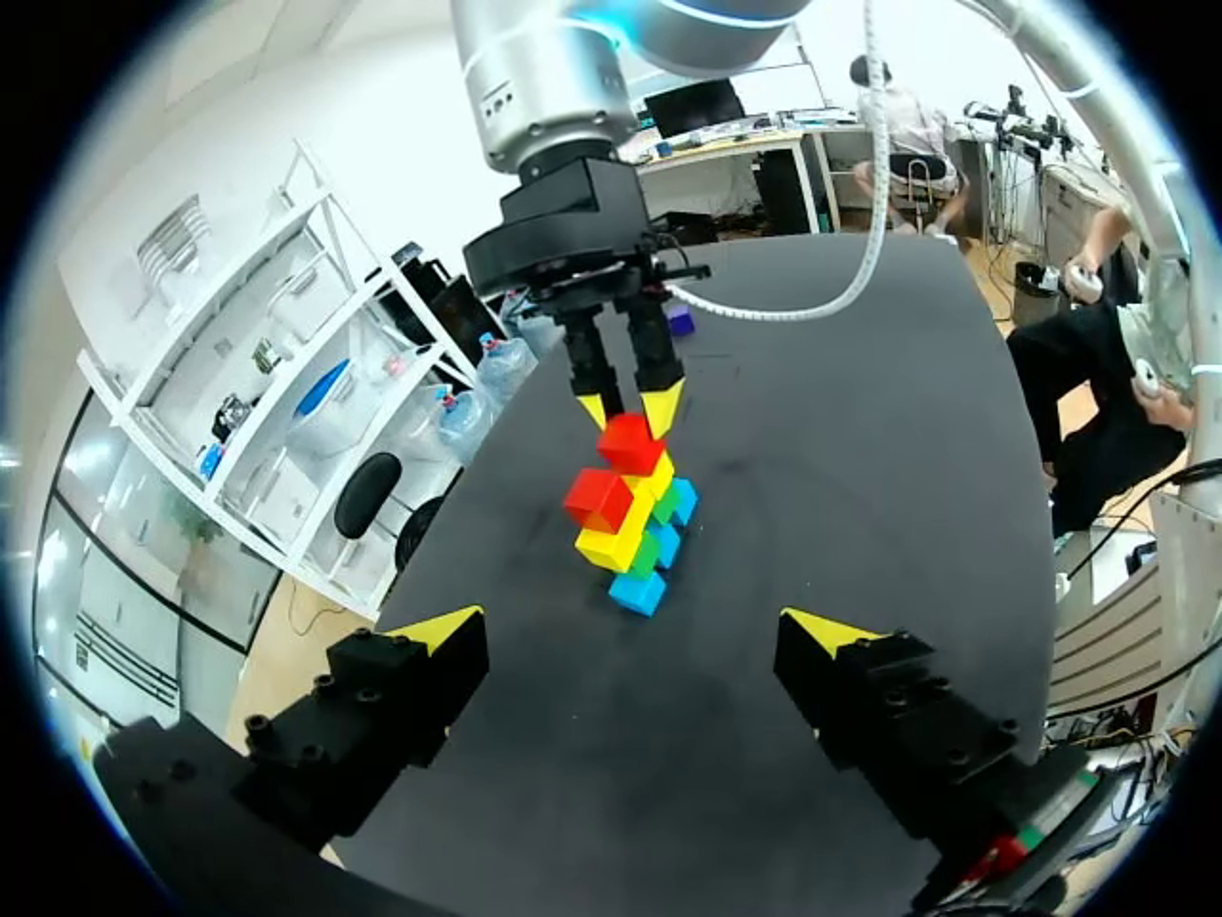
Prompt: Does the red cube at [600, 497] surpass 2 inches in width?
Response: No.

